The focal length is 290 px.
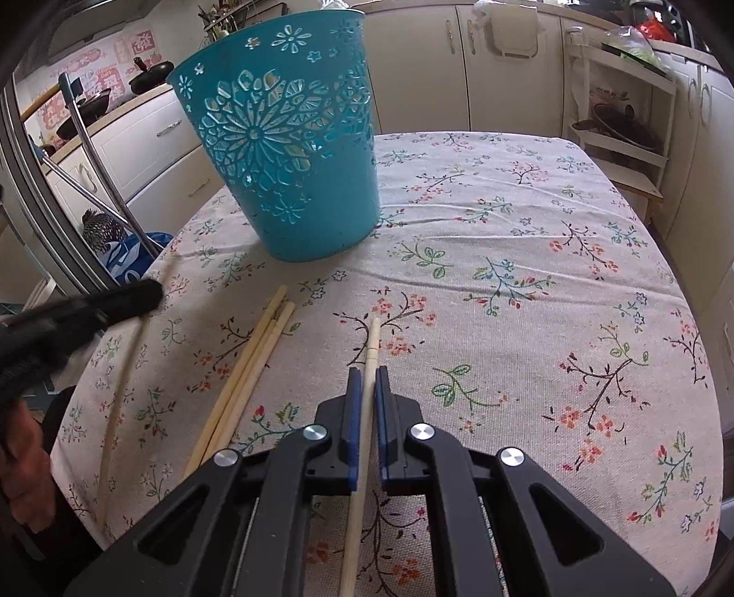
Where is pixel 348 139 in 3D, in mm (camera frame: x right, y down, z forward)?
(-11, -93, 149)

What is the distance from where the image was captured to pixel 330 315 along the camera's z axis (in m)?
0.165

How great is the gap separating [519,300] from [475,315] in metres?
0.029

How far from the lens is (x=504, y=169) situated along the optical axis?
0.242 metres

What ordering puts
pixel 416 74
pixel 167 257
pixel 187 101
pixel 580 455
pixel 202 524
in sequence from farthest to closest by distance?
1. pixel 416 74
2. pixel 167 257
3. pixel 187 101
4. pixel 580 455
5. pixel 202 524

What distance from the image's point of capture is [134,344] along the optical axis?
0.182 meters

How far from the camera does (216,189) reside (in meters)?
1.201

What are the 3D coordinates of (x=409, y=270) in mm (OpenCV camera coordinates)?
(27, -18, 176)

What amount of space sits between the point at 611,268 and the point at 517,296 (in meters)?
0.082

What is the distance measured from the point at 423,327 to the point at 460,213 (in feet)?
0.356

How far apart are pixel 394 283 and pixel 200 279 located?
0.169 metres

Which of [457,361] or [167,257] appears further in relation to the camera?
[167,257]

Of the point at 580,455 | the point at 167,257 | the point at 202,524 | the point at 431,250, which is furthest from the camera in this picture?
the point at 167,257

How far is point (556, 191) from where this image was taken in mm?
204

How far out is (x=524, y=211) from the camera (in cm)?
19.3

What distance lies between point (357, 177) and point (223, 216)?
0.199 metres

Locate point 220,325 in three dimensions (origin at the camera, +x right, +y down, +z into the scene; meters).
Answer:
(-0.100, 0.018, 0.177)

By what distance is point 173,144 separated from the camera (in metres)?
0.898

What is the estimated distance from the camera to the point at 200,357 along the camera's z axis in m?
0.162

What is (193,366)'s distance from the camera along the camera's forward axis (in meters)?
0.157

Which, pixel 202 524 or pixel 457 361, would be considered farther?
pixel 457 361

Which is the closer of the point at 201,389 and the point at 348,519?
the point at 348,519

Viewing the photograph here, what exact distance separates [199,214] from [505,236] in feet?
1.141
